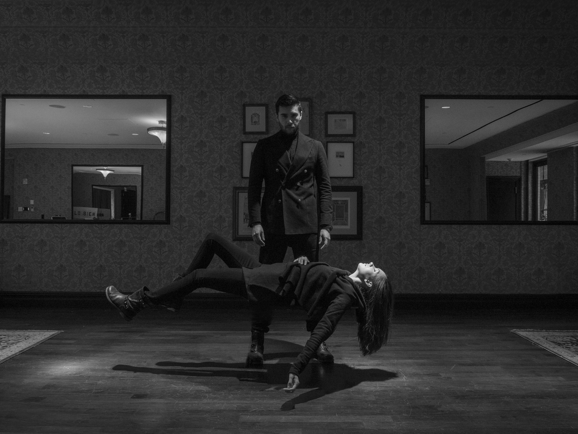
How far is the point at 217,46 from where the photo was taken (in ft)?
14.9

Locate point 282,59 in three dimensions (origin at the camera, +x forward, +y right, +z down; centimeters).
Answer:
(452, -6, -150)

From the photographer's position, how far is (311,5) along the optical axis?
4522 mm

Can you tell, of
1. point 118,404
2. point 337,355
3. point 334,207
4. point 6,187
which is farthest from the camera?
point 6,187

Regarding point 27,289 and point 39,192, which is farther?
point 39,192

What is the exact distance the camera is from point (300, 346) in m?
3.00

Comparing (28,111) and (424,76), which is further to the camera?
(28,111)

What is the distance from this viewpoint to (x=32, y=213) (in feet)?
23.6

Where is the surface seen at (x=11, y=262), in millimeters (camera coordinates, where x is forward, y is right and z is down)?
(4510, -2625, 426)

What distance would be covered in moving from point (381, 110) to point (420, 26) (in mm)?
890

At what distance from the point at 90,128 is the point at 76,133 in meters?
0.89

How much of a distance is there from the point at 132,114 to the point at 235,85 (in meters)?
2.32

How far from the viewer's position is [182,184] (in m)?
4.52

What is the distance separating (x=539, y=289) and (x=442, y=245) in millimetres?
1009

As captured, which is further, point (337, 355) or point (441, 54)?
point (441, 54)

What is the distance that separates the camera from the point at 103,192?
839 centimetres

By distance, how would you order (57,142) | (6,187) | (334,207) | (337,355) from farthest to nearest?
(57,142)
(6,187)
(334,207)
(337,355)

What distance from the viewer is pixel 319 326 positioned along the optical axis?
2.05m

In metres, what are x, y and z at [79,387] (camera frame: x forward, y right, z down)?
(2.15, -0.94, 0.77)

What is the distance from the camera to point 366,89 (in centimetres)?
453

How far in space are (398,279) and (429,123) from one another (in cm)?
251

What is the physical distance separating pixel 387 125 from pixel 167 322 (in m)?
2.67

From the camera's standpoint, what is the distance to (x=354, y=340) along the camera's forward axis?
10.3 feet
